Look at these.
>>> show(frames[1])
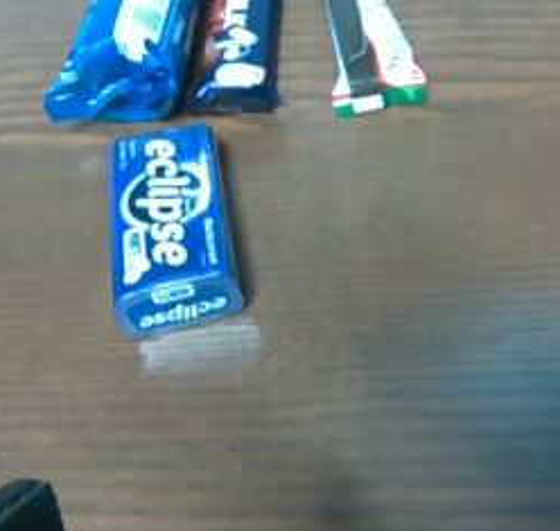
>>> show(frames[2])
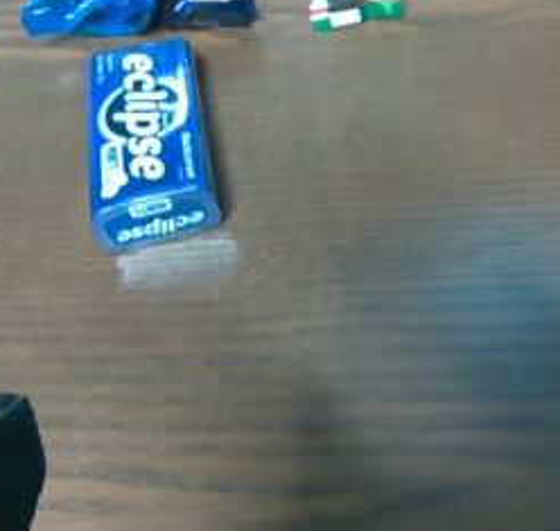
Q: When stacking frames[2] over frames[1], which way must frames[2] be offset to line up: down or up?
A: down
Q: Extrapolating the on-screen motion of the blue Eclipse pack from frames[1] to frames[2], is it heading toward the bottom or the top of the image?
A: the top
